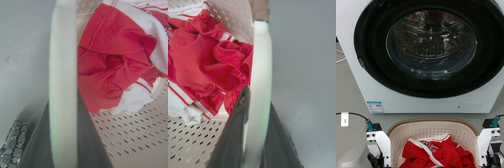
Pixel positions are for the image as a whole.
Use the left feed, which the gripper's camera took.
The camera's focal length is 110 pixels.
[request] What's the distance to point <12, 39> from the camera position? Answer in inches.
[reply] 13.5
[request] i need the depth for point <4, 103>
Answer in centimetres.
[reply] 38.5
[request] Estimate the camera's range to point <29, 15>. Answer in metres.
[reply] 0.342
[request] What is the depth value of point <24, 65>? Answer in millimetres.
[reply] 374
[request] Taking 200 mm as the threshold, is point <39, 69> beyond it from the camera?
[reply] yes
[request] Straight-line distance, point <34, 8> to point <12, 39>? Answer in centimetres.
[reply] 12.4
